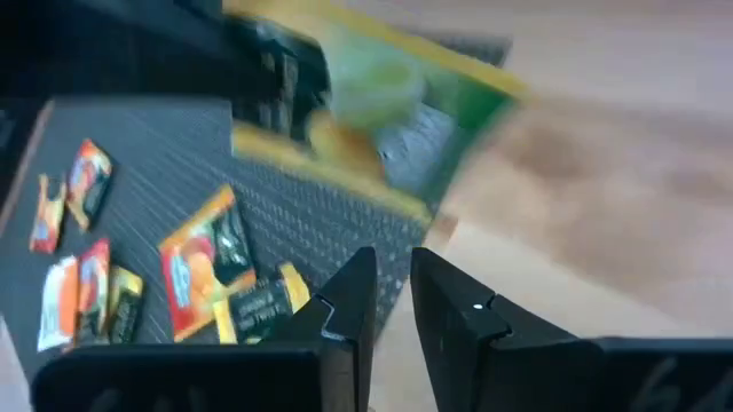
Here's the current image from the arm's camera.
the surface at (230, 160) depth from viewpoint = 9.1 in
viewer distance to the surface at (79, 53) = 3.9 in
range the surface at (191, 32) to the surface at (162, 294) = 7.9 in
d_depth(the surface at (162, 294), the surface at (191, 32)) = 5.8 in
nearer item, the surface at (507, 195) vs the surface at (688, 275) = the surface at (688, 275)
the surface at (703, 89) depth value = 4.5 in
